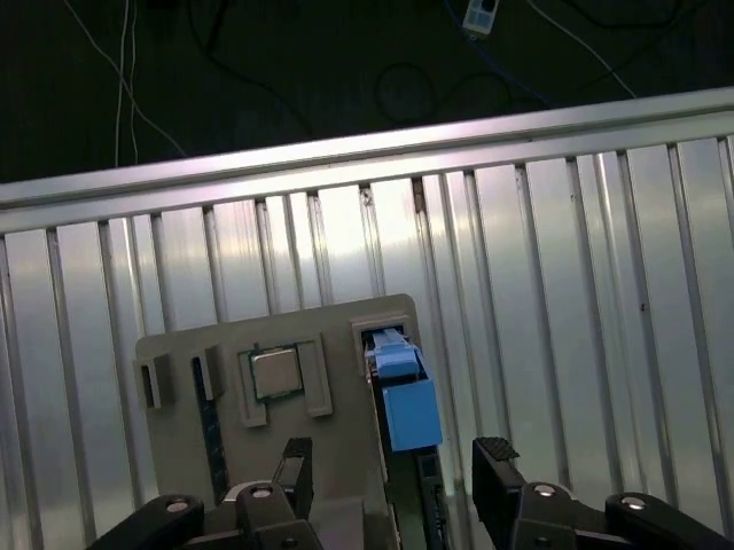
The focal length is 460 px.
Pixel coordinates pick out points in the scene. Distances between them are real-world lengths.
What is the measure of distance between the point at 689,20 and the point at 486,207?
1.335 meters

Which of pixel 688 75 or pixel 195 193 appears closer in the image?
pixel 195 193

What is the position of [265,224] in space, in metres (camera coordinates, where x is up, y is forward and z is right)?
(0.043, 0.350, -0.076)

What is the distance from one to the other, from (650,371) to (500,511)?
0.296m

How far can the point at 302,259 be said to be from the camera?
1.129ft

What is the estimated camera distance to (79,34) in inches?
46.66

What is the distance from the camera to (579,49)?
1201mm

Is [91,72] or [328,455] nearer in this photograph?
[328,455]

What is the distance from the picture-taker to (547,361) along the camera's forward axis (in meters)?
0.347

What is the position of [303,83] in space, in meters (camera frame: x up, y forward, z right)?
(0.514, 1.180, -0.158)

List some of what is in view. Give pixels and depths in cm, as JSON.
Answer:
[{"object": "small square CPU chip", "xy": [273, 372], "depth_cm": 32.3}, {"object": "disk", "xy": [406, 403], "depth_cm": 18.3}]

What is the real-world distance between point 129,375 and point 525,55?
4.072ft

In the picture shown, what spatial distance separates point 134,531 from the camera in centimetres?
9.4

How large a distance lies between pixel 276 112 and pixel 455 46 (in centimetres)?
50.1

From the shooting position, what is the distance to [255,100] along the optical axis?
118.0 cm

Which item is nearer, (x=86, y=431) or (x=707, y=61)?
(x=86, y=431)

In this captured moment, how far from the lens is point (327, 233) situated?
1.132 feet

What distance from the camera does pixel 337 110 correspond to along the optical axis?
1.182m
